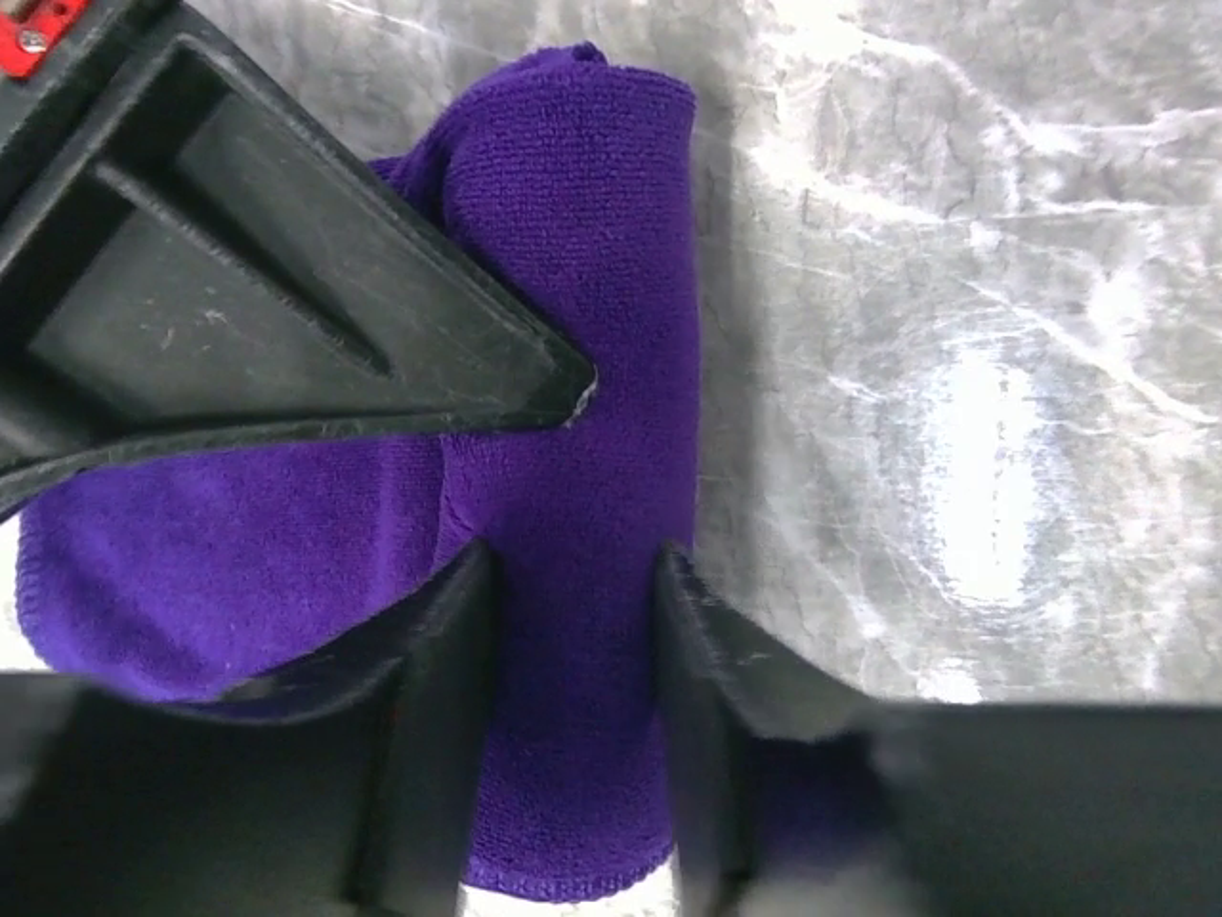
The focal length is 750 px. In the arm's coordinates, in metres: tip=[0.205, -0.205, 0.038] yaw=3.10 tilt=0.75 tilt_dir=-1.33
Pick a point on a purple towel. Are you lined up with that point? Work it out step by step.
Purple towel: pixel (184, 574)
Where the gripper would land if it went straight down: (578, 552)
Gap right in the image ~ -0.119 m
Gap up in the image ~ -0.022 m
Image right, in the arm's axes = (cos(yaw), sin(yaw)) = (cos(3.10), sin(3.10)) = (-0.999, 0.042)
Image up, in the arm's axes = (-sin(yaw), cos(yaw)) = (-0.042, -0.999)
Move = gap right * image right + gap up * image up = -0.119 * (-0.999, 0.042) + (-0.022) * (-0.042, -0.999) = (0.120, 0.017) m
Target = tip + move = (0.205, -0.205) + (0.120, 0.017) = (0.325, -0.188) m
Distance to move = sqrt(0.120**2 + 0.017**2) = 0.121 m
Lined up (within 0.02 m)? 0.121 >= 0.02, so no
